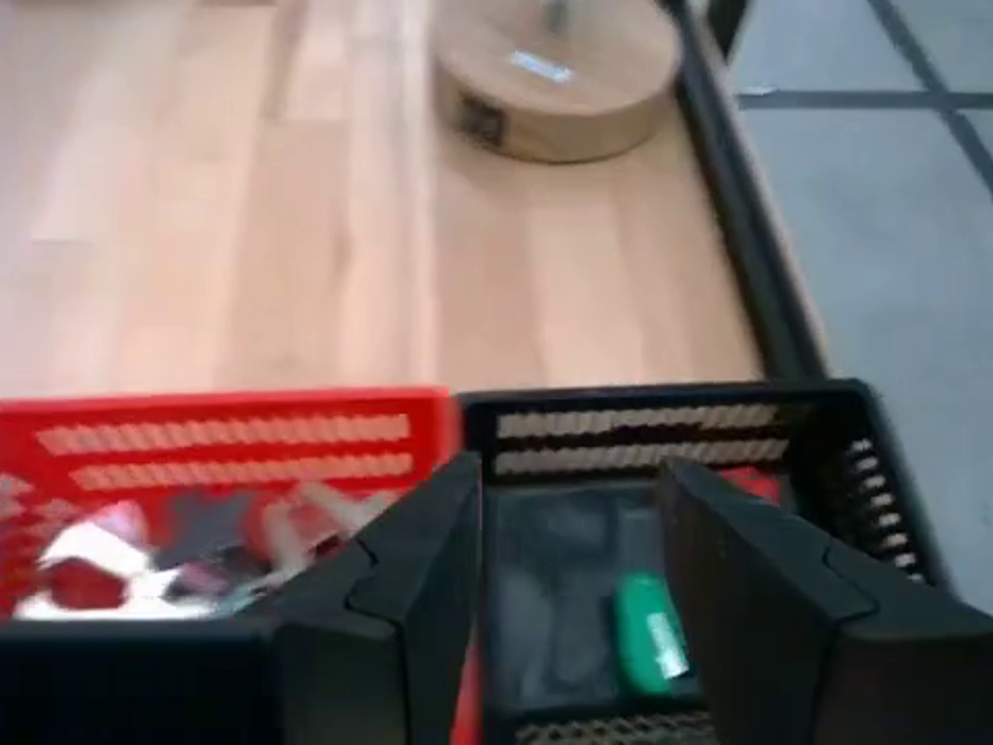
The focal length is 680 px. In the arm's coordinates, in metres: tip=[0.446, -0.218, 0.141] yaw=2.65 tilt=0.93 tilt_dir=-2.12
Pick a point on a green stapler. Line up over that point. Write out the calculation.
Green stapler: at (646, 626)
Where the gripper would land: (509, 654)
Gap right in the image ≈ 0.046 m
Gap up in the image ≈ 0.008 m
Image right, in the arm's axes = (cos(yaw), sin(yaw)) = (cos(2.65), sin(2.65)) = (-0.882, 0.472)
Image up, in the arm's axes = (-sin(yaw), cos(yaw)) = (-0.472, -0.882)
Move = gap right × image right + gap up × image up = 0.046 × (-0.882, 0.472) + 0.008 × (-0.472, -0.882) = (-0.044, 0.015) m
New position = tip + move = (0.446, -0.218) + (-0.044, 0.015) = (0.402, -0.203) m
Distance to move = √((-0.044)² + 0.015²) = 0.046 m
Lined up to begin with (within 0.02 m)? 0.046 ≥ 0.02, so no
